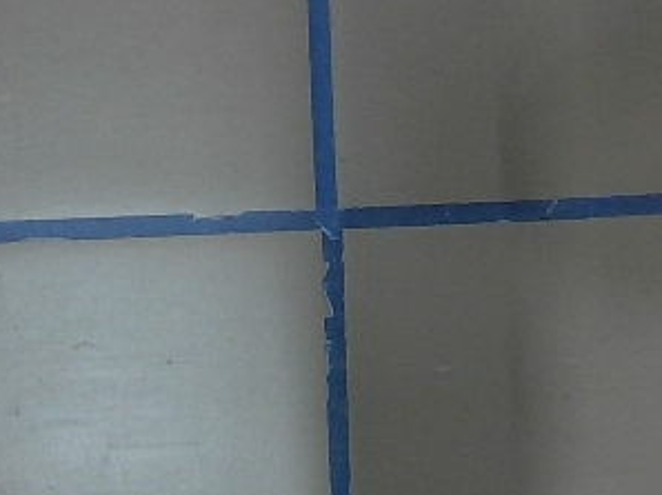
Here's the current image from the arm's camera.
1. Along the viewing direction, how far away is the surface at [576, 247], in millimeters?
490
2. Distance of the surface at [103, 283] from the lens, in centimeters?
48.1
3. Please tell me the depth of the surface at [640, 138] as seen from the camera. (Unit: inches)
19.1
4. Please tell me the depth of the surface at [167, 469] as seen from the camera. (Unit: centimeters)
49.2
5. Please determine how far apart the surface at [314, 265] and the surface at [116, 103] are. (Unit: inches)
4.6
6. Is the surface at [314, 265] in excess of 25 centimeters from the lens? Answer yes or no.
yes
